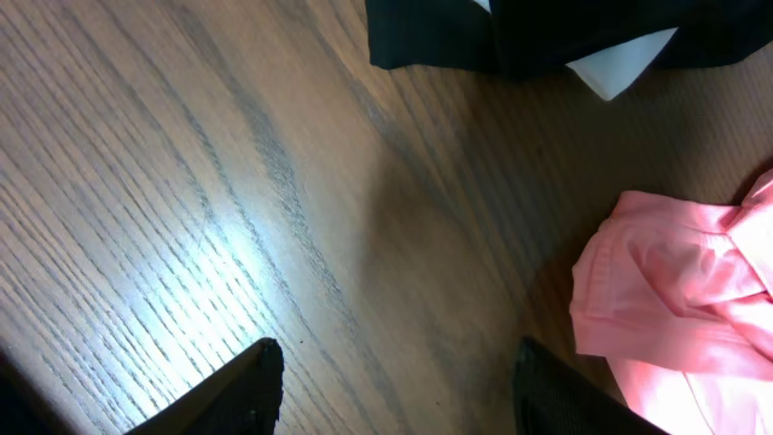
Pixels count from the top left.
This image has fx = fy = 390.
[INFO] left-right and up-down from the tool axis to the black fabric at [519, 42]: right: 3.9cm, then up: 6.8cm
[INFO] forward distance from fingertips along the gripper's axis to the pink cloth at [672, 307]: 7.7cm
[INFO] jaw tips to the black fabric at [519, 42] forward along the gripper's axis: 5.5cm
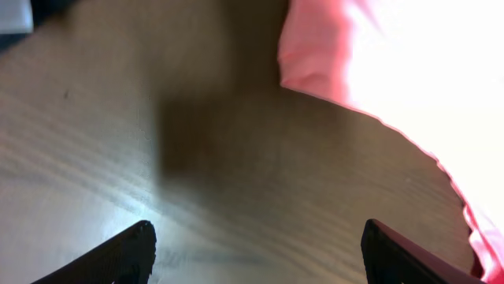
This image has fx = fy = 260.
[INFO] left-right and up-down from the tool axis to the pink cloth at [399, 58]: right: 11.3cm, then up: 4.4cm
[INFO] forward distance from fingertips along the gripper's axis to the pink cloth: 13.5cm
